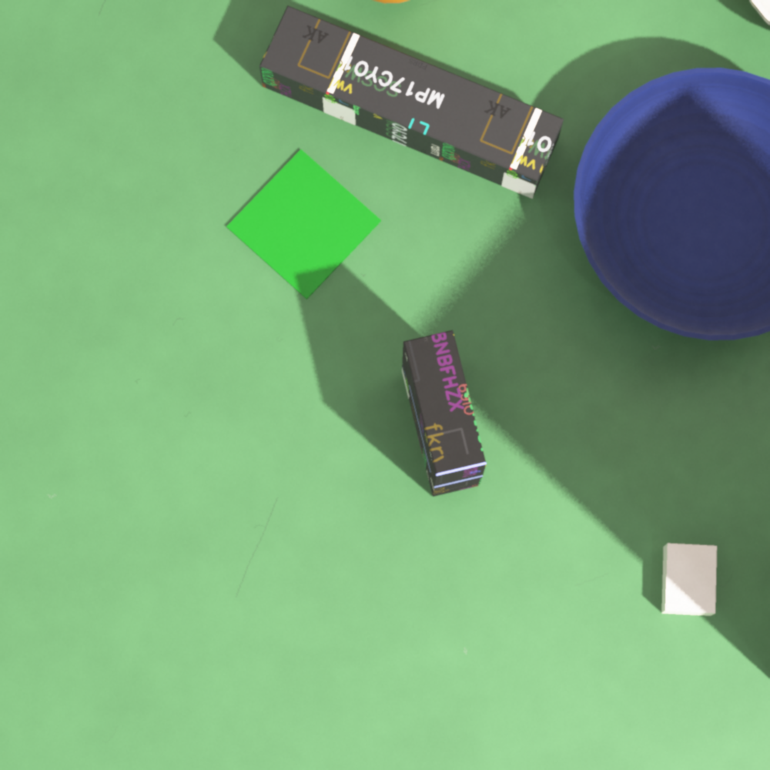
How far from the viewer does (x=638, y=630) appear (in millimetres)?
1213

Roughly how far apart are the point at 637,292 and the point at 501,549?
0.563 ft

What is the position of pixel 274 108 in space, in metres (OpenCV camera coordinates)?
(-0.068, -0.169, 1.274)

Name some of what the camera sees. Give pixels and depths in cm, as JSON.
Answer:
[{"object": "block", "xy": [689, 579], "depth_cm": 120.1}, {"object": "bowl", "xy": [683, 202], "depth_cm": 125.8}]

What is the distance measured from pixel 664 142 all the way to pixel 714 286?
0.09m

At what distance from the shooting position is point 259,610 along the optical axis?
121.5 cm

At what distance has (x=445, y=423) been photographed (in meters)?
1.15

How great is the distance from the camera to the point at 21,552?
1221 millimetres

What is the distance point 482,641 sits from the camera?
1.21 meters

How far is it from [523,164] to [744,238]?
0.14m

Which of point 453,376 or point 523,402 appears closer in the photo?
point 453,376

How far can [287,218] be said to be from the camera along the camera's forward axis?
1.26 metres

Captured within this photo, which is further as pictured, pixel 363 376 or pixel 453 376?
pixel 363 376

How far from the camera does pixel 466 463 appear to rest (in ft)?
3.76

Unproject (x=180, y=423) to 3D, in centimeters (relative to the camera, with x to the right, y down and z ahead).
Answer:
(-12.1, 2.3, 123.6)

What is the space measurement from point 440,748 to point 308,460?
0.18m

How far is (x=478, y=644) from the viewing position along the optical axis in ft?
3.97
